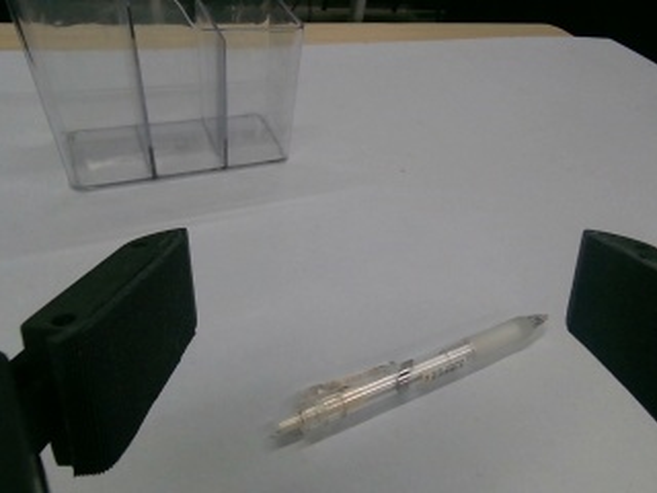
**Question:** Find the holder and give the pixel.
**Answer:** (x=159, y=87)

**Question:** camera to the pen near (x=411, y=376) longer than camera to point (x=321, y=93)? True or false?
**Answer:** False

